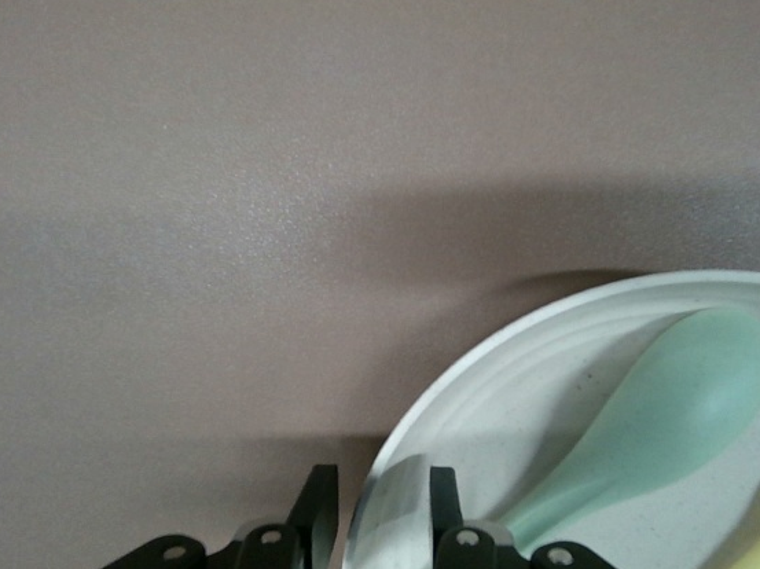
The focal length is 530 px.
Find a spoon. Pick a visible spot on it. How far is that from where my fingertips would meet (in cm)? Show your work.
Where the fingertips would meet: pixel (381, 518), depth ≈ 16.4 cm
Spoon: pixel (700, 382), depth ≈ 14.4 cm
Forward = object depth - fingertip depth = 14.4 - 16.4 = -2.0 cm
Right of the fingertips ≈ 8.8 cm
Down from the fingertips ≈ -4.4 cm
Distance = √(forward² + right² + down²) = √((-2.0)² + 8.8² + (-4.4)²) = 10.0 cm
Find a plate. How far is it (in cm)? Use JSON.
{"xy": [513, 406], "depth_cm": 16.5}
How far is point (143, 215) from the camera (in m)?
0.167
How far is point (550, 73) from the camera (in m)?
0.156
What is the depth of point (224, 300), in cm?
17.1
